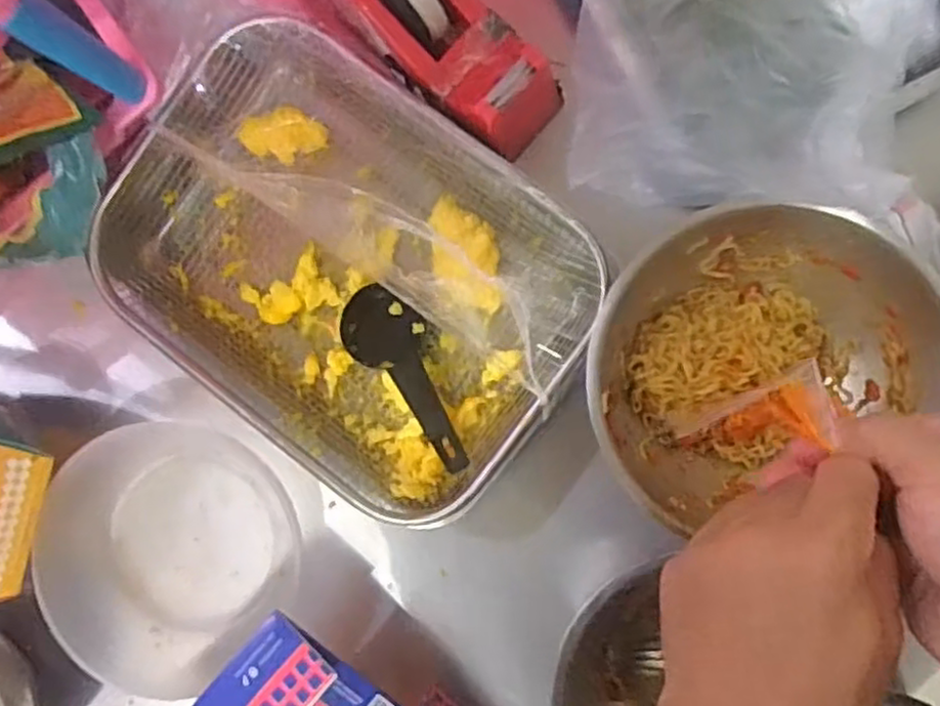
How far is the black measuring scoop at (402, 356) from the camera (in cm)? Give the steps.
Edge pixels: (342, 310), (469, 462)
True size ≈ 12.7 cm
Size in pixels = √((469 − 342)² + (462 − 310)²) = 198 px
Focal length ≈ 740 px
Depth = focal length × true size / size in pixels = 740 × 12.7 / 198 = 47.5 cm
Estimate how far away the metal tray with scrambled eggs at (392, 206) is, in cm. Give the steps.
Edge pixels: (155, 112), (542, 420)
True size ≈ 31.5 cm
Size in pixels = √((542 − 155)² + (420 − 112)²) = 495 px
Depth = focal length × true size / size in pixels = 740 × 31.5 / 495 = 47.1 cm
